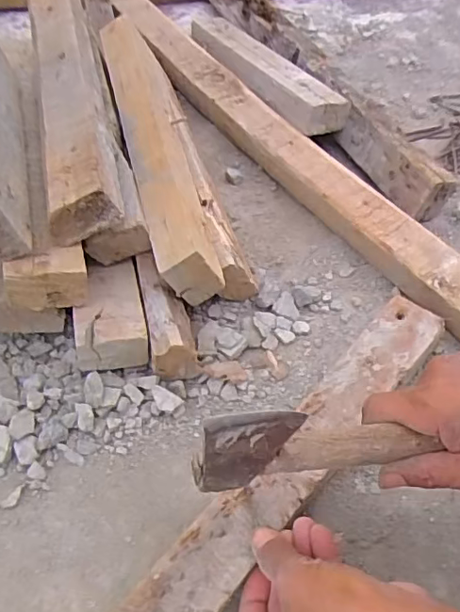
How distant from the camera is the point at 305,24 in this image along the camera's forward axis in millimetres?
887

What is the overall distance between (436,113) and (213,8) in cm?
38.1

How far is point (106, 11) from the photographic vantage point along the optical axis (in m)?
0.78

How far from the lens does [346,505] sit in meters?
0.40

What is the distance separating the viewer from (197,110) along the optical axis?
733 mm

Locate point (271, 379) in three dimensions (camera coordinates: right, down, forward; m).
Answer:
(0.037, 0.065, 0.471)

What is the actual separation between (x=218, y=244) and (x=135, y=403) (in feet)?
0.52

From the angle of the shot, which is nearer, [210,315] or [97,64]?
[210,315]

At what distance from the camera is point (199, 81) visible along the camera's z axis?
0.71 m

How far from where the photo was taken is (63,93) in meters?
0.51

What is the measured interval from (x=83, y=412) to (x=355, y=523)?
0.23 metres

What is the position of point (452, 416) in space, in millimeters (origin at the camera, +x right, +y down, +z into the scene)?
(119, 59, 281)

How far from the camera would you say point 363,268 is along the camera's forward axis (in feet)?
1.83

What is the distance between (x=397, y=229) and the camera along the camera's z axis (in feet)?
1.78

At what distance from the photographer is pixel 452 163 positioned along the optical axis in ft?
2.19

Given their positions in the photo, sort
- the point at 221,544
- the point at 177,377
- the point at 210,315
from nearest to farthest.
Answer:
the point at 221,544, the point at 177,377, the point at 210,315

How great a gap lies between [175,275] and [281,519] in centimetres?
20.4

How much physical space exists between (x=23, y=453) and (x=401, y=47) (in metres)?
0.79

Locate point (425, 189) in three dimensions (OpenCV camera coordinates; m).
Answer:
(0.202, -0.119, 0.562)

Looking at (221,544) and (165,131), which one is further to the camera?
(165,131)

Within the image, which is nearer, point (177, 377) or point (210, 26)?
point (177, 377)

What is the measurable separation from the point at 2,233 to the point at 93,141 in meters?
0.10

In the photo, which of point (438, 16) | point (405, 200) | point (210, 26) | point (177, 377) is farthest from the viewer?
point (438, 16)
